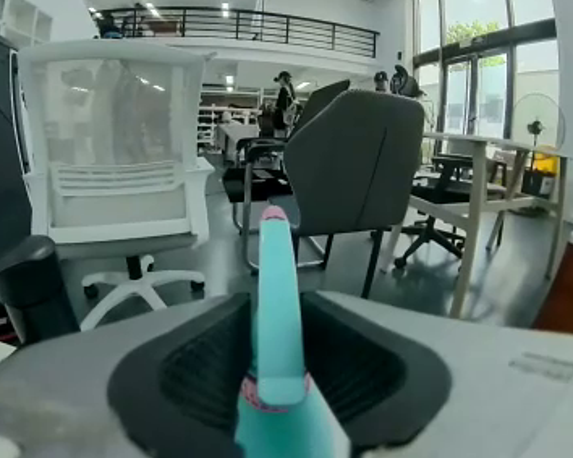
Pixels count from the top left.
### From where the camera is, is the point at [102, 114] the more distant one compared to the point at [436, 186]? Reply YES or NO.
NO.

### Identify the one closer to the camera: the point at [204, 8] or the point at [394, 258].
point at [394, 258]

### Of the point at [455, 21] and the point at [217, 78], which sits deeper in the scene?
point at [217, 78]

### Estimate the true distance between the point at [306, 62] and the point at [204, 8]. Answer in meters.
2.58

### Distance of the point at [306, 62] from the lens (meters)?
4.42

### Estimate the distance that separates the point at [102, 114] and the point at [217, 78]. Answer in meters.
6.08

